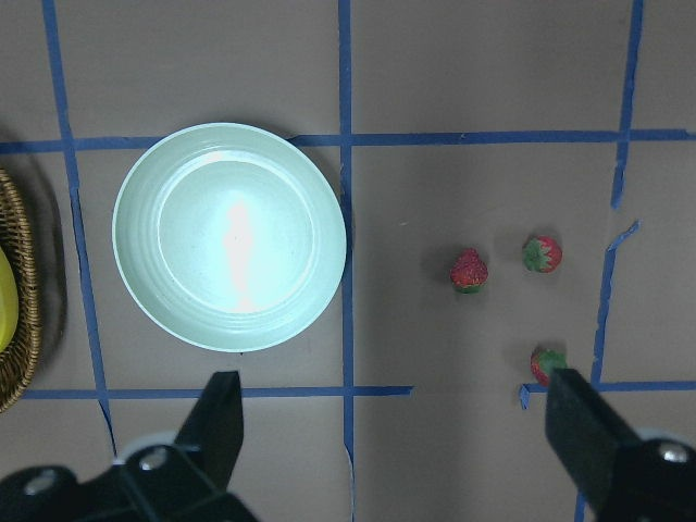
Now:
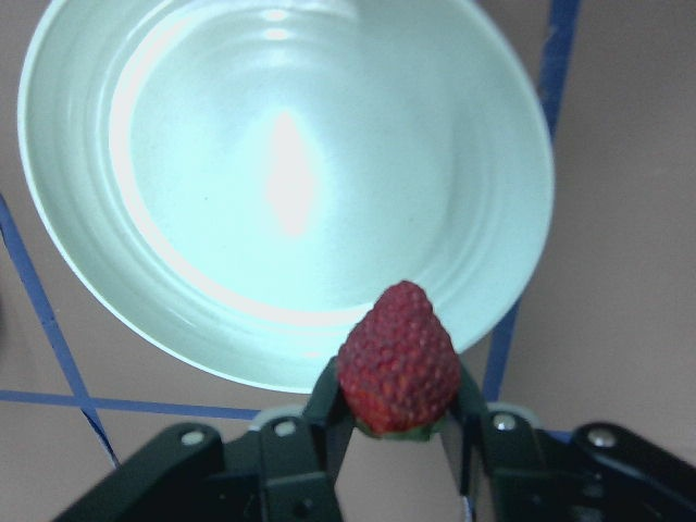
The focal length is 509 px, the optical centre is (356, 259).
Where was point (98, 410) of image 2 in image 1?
[109, 400]
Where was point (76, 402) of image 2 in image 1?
[96, 395]
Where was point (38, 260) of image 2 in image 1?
[95, 289]
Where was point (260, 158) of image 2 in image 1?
[221, 222]
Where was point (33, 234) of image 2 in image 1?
[96, 272]
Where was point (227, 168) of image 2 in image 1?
[205, 228]
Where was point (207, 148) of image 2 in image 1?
[196, 218]
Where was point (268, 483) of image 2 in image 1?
on the gripper
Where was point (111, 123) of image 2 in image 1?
[152, 207]
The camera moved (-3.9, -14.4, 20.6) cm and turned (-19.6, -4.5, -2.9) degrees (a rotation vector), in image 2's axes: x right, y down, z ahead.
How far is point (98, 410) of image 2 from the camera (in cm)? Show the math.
In image 1: (109, 400)
Lens distortion: small
With the camera's turn undone = (109, 400) rotated by (19.6, 4.5, 2.9) degrees = (161, 210)
Shift in y = 210 - 410 = -200 px
Pixels from centre = 210 - 259 = -49 px
Depth = (focal length × move down - pixels from centre × move ahead) / shift = (509 × (-14.4) - (-49) × 20.6) / (-200) = (-7329.6 - (-1009.4)) / (-200) = -6320.2 / (-200) = 31.6 cm
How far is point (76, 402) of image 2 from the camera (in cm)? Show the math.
In image 1: (96, 395)
Lens distortion: small
With the camera's turn undone = (96, 395) rotated by (19.6, 4.5, 2.9) degrees = (149, 205)
Shift in y = 205 - 402 = -197 px
Pixels from centre = 205 - 259 = -54 px
Depth = (focal length × move down - pixels from centre × move ahead) / shift = (509 × (-14.4) - (-54) × 20.6) / (-197) = (-7329.6 - (-1112.4)) / (-197) = -6217.2 / (-197) = 31.6 cm
